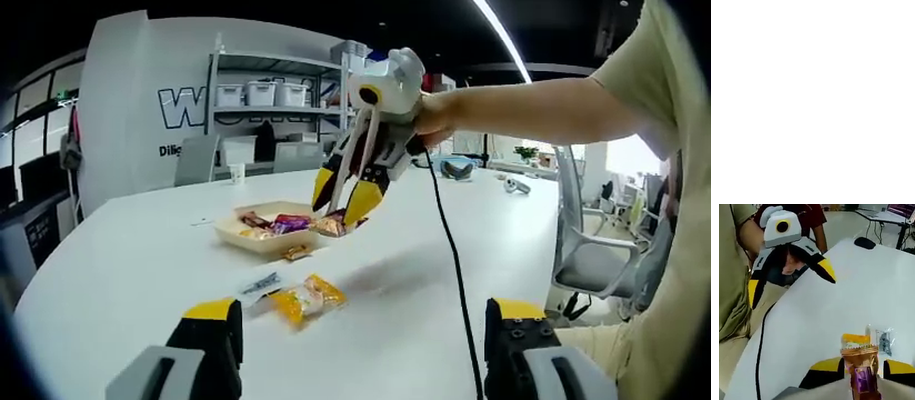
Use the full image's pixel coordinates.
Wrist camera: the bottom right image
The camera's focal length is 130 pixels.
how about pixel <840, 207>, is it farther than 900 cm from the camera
No.
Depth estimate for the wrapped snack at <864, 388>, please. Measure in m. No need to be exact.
0.10 m.
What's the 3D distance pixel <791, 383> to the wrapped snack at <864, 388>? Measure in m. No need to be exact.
0.13 m.
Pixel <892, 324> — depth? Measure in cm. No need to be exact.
23 cm.
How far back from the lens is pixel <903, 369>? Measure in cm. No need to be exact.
7 cm.
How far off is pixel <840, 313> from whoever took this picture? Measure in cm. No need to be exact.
27 cm.
